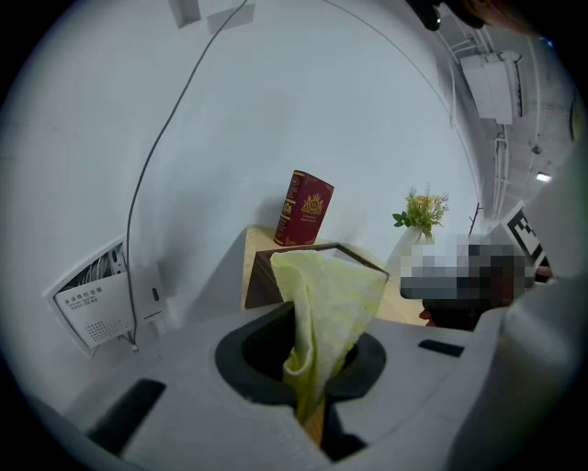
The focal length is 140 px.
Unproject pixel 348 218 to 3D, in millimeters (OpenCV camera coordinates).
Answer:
(261, -79, 623)

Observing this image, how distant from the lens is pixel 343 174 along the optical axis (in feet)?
1.767

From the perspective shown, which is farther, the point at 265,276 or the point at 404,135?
the point at 404,135

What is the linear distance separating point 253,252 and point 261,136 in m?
0.384

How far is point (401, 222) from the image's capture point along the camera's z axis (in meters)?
0.423

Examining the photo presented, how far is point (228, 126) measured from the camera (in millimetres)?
359

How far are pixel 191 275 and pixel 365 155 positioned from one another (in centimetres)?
91.6

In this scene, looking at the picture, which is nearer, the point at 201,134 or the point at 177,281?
the point at 201,134

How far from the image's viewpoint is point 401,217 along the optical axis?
422 millimetres

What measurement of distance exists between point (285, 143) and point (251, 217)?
295mm

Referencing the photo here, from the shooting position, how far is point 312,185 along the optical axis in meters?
0.385

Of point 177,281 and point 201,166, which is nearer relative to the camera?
point 201,166

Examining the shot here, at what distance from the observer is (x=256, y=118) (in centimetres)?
37.7

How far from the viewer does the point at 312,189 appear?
39.2 centimetres

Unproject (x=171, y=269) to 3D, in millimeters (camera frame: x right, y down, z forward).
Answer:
(-495, 142, 449)

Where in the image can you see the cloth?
(326, 303)

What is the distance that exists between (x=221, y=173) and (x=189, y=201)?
0.473 ft

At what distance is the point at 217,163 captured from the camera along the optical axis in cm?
39.1
